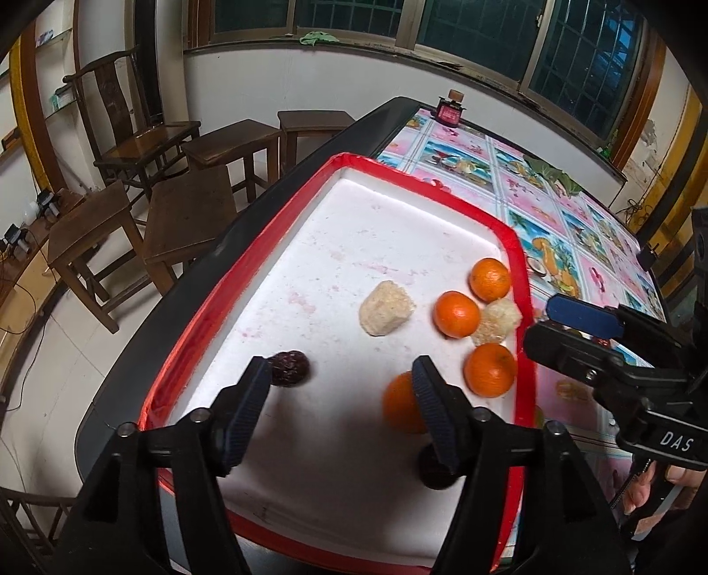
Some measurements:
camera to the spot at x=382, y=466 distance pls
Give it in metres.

I'd say 0.126 m.

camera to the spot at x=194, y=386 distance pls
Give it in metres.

I'd say 0.133 m.

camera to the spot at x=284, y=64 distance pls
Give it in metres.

I'd say 1.081 m.

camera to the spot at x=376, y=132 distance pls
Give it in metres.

I'd say 0.400 m.

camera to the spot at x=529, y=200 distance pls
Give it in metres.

I'd say 0.360 m.

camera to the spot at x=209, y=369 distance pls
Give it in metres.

I'd say 0.143 m.

